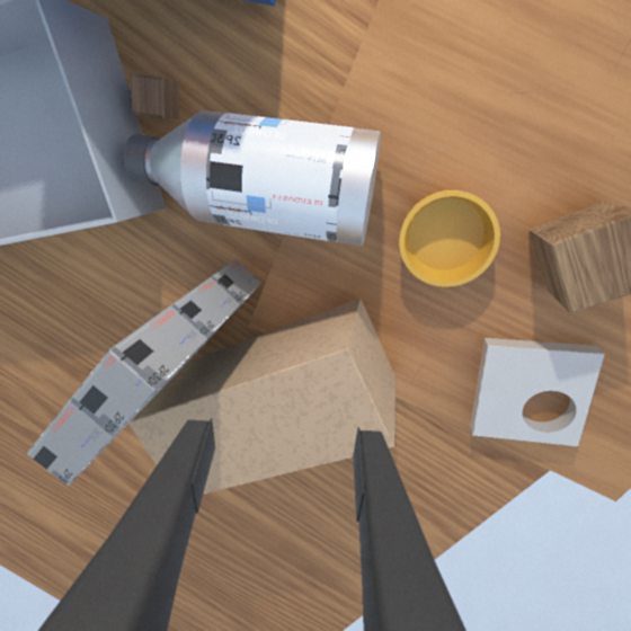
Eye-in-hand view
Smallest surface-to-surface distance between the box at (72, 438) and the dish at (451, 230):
109 mm
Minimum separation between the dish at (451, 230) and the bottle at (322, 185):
22 mm
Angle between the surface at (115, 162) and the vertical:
0 deg
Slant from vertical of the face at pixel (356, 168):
66 deg
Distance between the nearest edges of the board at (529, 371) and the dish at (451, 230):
53 mm
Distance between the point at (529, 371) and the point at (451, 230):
116 mm
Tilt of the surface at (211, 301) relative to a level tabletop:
90 deg
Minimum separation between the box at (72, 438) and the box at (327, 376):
5 mm
